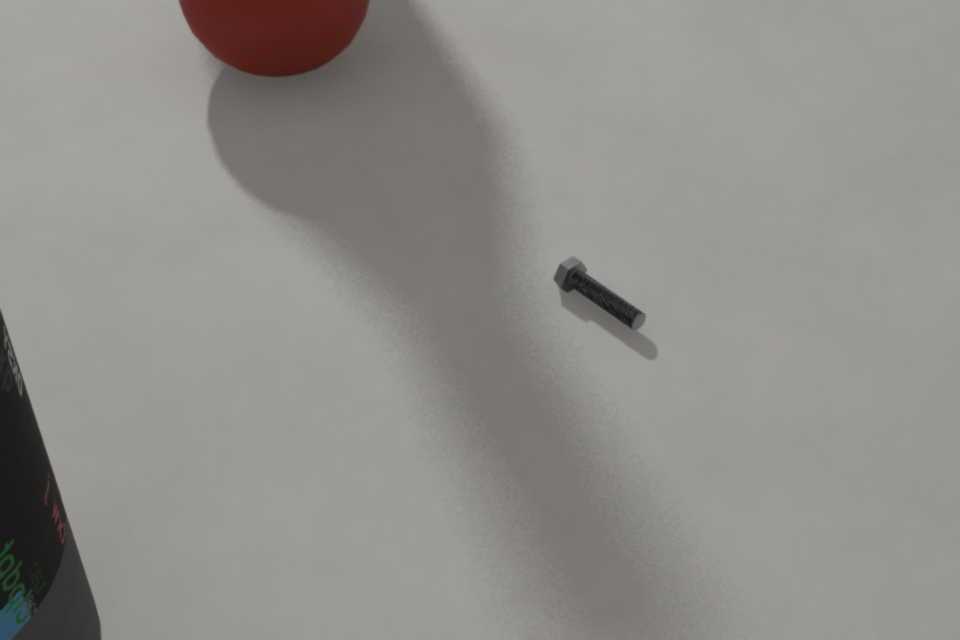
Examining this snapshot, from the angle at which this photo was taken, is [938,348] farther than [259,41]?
No

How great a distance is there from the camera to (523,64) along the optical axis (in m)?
0.502

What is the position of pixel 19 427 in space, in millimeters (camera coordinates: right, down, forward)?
(-88, 21, 261)

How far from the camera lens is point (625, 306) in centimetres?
39.4

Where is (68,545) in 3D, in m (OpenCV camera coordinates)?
(-0.089, 0.049, 0.294)

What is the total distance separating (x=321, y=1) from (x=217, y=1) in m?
0.035

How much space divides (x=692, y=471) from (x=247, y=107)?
0.218m

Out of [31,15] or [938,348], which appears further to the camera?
[31,15]

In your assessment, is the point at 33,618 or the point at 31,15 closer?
the point at 33,618

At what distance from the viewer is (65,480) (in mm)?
356

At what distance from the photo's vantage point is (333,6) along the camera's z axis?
0.463 metres

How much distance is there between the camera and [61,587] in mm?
288

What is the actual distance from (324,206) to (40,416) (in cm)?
11.6

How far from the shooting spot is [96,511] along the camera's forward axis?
348 mm

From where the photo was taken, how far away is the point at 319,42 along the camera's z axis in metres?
0.469

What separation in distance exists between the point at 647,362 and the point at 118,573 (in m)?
0.155

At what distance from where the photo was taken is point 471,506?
34.9 cm
